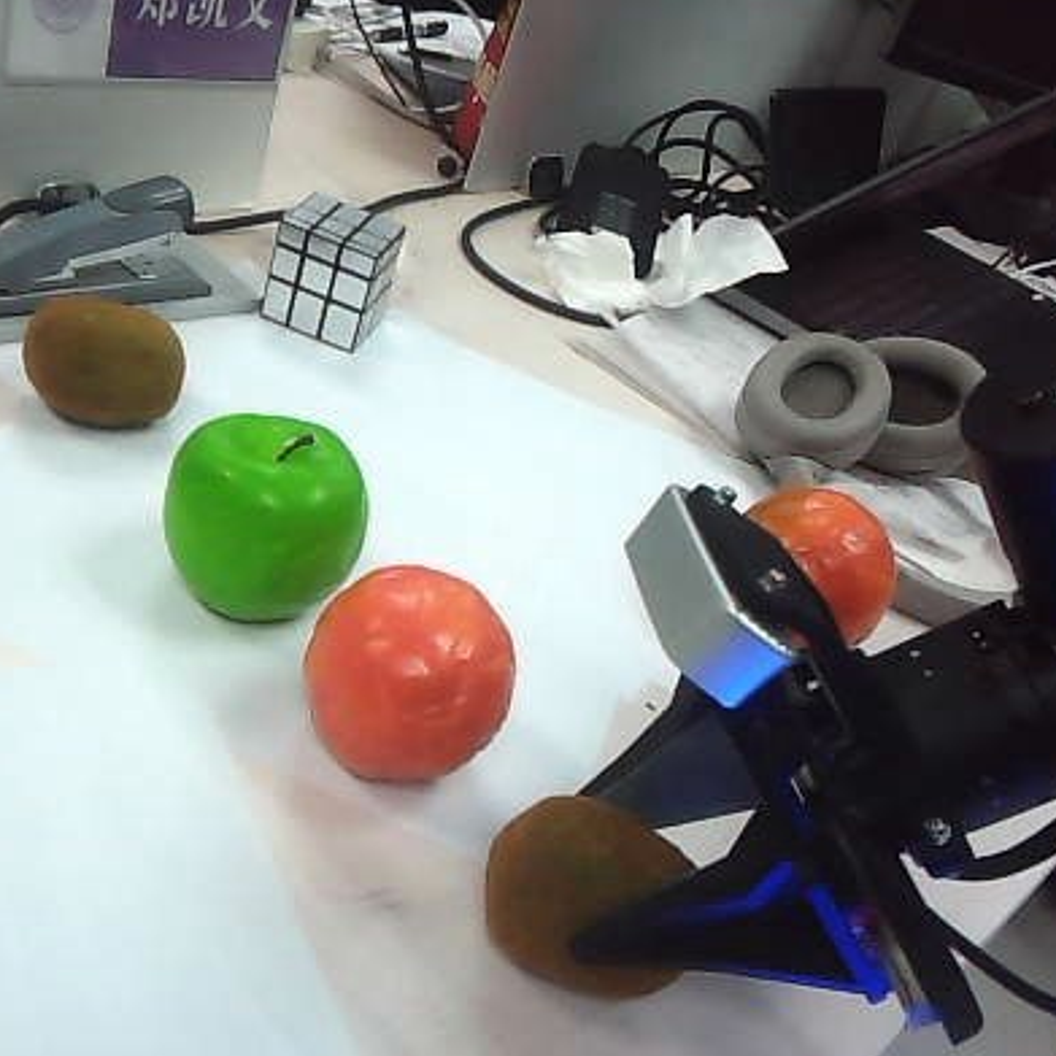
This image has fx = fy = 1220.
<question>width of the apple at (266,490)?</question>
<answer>3.0 inches.</answer>
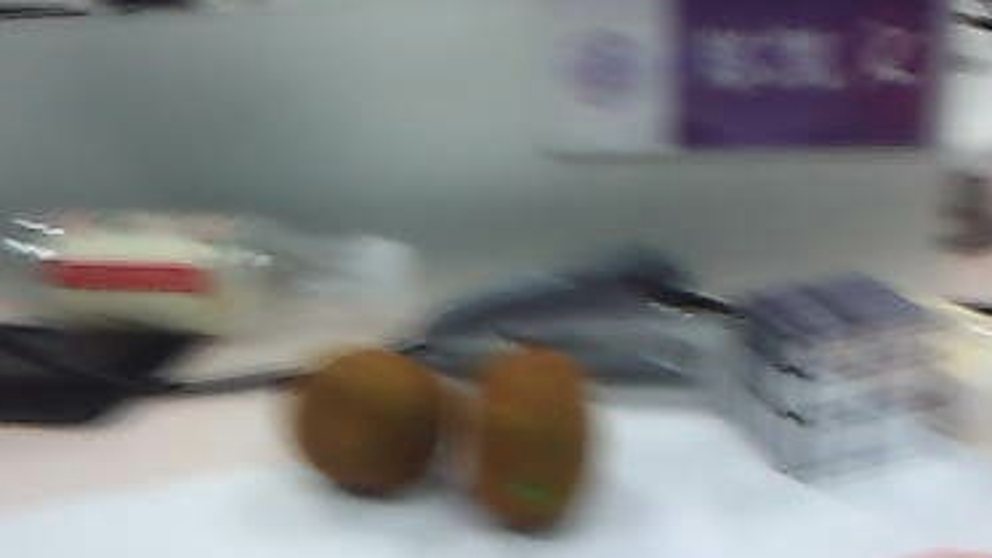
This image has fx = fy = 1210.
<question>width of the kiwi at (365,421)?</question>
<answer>2.3 inches.</answer>
